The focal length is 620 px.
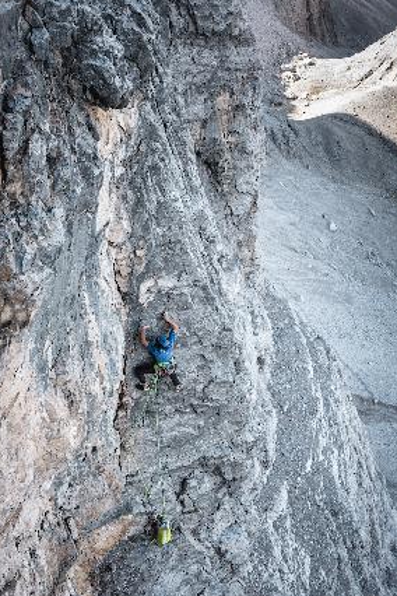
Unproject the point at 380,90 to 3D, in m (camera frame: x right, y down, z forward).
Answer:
(8.15, -9.26, 28.70)

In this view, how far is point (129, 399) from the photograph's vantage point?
707 cm

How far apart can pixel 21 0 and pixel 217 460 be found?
5334mm

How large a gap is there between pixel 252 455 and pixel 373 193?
20541 millimetres

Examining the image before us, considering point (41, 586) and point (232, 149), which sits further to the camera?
point (232, 149)

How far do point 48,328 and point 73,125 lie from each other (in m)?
1.87

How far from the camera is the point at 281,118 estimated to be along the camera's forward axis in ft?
93.7

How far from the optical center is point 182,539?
7.16m

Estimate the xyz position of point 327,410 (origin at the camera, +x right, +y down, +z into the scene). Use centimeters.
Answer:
(231, 202, 1116)

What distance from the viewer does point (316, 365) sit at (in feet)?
38.5

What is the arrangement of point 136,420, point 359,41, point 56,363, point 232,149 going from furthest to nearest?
1. point 359,41
2. point 232,149
3. point 136,420
4. point 56,363

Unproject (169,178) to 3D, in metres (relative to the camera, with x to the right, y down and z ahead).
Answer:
(-0.33, -1.37, 7.25)

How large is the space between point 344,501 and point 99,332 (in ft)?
19.6

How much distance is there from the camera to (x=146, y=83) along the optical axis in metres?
6.96

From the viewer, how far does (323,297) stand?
2048 centimetres

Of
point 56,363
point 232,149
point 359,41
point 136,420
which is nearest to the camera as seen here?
point 56,363

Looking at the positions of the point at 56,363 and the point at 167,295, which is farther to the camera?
the point at 167,295

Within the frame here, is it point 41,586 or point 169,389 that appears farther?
point 169,389

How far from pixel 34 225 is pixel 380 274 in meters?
19.3

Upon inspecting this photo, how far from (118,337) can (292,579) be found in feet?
13.6

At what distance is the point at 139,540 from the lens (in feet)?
23.0

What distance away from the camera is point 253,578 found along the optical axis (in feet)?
24.6

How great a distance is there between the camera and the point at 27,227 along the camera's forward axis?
5047 mm
